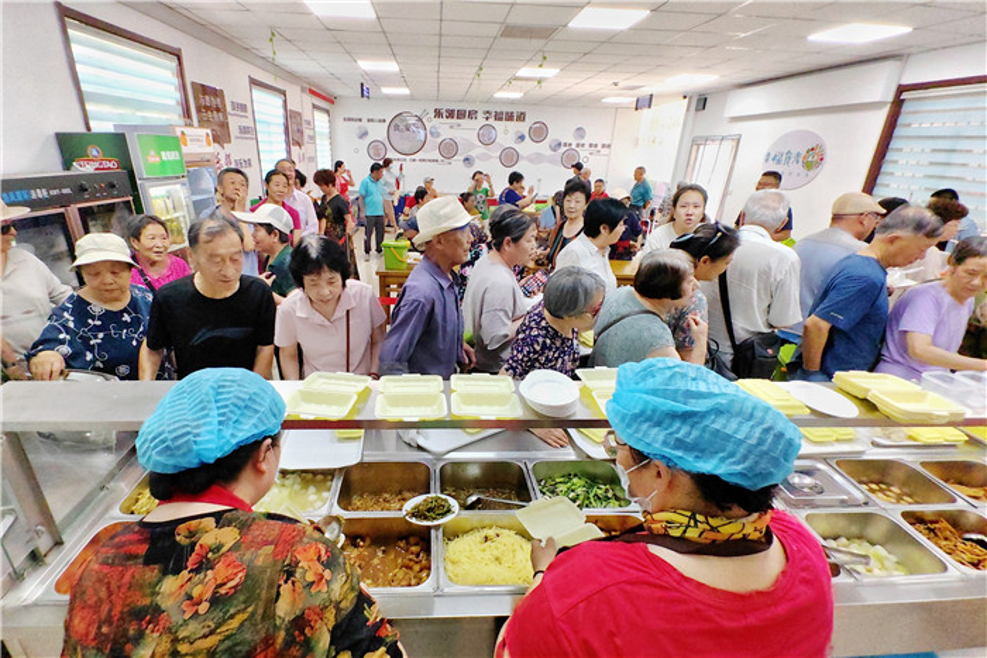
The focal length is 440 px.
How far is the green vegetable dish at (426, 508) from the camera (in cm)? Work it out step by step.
Edges: (404, 511), (455, 509)
Actual size ≈ 21.3 cm
Apparent size = sqrt((455 - 404)^2 + (511 - 509)^2) = 51 px
Distance = focal length * actual size / apparent size = 440 * 21.3 / 51 = 183.8 cm
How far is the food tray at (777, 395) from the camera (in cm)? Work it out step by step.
Edges: (745, 379), (807, 414)
Actual size ≈ 29.3 cm
Apparent size = sqrt((807 - 745)^2 + (414 - 379)^2) = 71 px
Distance = focal length * actual size / apparent size = 440 * 29.3 / 71 = 181.6 cm
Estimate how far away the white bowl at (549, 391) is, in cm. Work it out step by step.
Edges: (519, 392), (579, 392)
Actual size ≈ 23.4 cm
Apparent size = 579 - 519 = 60 px
Distance = focal length * actual size / apparent size = 440 * 23.4 / 60 = 171.6 cm
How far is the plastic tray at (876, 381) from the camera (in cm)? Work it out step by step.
Edges: (832, 380), (921, 389)
Actual size ≈ 39.1 cm
Apparent size = sqrt((921 - 832)^2 + (389 - 380)^2) = 89 px
Distance = focal length * actual size / apparent size = 440 * 39.1 / 89 = 193.3 cm
